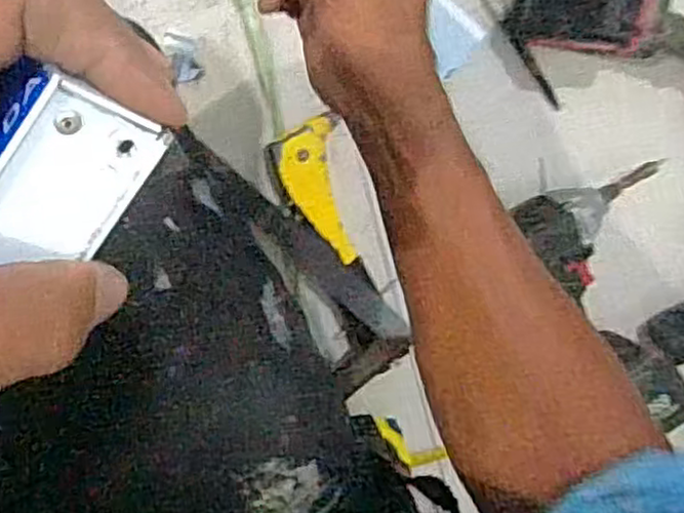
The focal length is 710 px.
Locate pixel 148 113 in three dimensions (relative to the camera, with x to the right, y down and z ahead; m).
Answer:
(-0.048, -0.035, 0.166)

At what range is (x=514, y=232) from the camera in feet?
1.364

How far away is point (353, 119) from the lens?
1.392 ft

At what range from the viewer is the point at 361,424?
2.444 ft

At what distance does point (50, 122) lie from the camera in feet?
0.512

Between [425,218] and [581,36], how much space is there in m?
0.356

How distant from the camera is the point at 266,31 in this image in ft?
2.118

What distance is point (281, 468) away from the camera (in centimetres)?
32.3

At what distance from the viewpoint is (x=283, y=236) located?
2.297 feet

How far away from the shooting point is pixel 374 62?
0.382 meters

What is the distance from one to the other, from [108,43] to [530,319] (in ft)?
1.007

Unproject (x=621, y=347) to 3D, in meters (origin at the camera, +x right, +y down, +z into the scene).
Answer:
(0.262, 0.078, 0.787)

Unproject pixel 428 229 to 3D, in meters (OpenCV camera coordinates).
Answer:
(0.045, -0.018, 0.415)

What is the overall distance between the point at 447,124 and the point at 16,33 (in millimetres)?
296

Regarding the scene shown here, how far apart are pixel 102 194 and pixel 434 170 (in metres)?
0.258

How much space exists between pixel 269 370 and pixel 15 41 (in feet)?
0.680

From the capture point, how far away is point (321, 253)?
71.0cm

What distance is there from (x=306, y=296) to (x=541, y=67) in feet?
1.073
